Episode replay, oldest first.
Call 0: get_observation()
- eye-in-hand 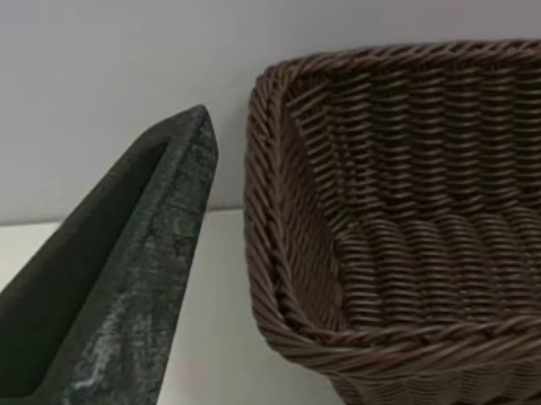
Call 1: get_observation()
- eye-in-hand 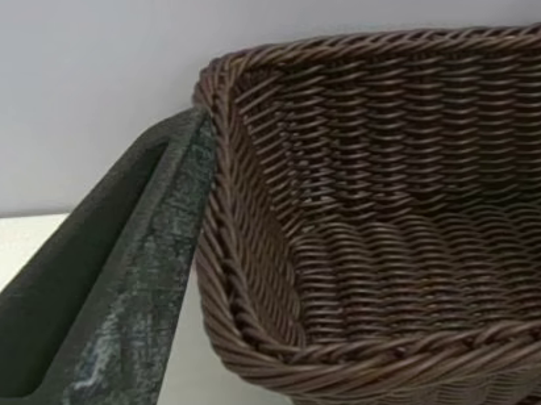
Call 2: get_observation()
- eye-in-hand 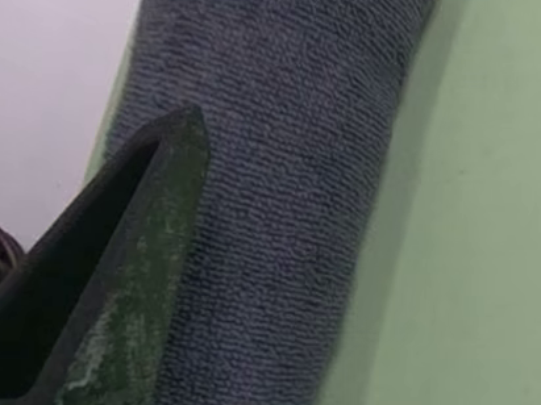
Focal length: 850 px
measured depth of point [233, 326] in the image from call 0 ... 45.5 centimeters
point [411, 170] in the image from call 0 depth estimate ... 47.1 centimeters
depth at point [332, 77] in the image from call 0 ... 44.4 centimeters
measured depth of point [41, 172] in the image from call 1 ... 48.0 centimeters
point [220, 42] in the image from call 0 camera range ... 45.0 centimeters
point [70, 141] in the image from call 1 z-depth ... 46.7 centimeters
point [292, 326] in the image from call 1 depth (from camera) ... 39.5 centimeters
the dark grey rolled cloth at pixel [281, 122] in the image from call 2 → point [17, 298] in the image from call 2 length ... 7.9 centimeters
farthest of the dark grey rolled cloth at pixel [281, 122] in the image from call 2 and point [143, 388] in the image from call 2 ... The dark grey rolled cloth at pixel [281, 122] in the image from call 2
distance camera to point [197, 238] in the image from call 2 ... 16.1 centimeters
